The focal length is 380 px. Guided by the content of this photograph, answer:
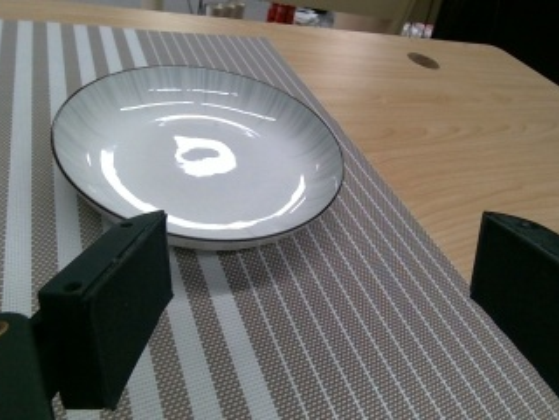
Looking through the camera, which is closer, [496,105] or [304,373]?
[304,373]

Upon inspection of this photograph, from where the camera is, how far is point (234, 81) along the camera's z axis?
0.305 meters

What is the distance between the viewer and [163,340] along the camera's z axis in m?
0.176

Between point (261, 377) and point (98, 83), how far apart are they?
212 millimetres

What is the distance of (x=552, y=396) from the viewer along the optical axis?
0.200 m

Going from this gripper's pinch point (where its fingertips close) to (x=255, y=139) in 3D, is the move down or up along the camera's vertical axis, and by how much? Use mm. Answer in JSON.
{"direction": "up", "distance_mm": 62}

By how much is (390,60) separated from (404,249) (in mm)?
346

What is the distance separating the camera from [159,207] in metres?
0.231

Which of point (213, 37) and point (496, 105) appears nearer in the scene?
point (213, 37)

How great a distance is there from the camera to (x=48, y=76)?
30.0 cm

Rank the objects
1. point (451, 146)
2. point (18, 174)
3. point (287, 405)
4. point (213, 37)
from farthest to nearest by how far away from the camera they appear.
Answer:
point (213, 37), point (451, 146), point (18, 174), point (287, 405)

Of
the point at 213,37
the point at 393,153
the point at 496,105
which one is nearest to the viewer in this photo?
the point at 393,153

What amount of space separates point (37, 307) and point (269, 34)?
0.409m

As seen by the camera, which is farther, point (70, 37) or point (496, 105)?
point (496, 105)

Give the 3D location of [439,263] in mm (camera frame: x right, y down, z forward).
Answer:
(108, 36, 253)

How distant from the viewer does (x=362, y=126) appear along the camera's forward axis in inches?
14.14

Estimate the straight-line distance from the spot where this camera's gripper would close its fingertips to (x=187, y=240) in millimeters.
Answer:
95

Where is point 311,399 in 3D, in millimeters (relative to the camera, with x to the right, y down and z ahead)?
(15, 86, 172)

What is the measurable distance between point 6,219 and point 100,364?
0.180m

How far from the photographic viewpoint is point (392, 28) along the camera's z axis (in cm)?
194.9

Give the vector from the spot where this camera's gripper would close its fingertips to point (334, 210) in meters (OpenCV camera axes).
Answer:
(0.026, -0.007, 0.152)

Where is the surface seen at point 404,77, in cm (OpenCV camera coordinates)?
(15.7, -16.6, 47.2)

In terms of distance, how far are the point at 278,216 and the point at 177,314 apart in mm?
86

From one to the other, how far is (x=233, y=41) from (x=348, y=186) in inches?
9.72

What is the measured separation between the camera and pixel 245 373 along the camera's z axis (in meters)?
0.173

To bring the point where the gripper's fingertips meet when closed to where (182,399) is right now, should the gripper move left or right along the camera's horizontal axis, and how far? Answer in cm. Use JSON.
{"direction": "left", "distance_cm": 5.3}

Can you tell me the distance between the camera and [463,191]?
32.2 centimetres
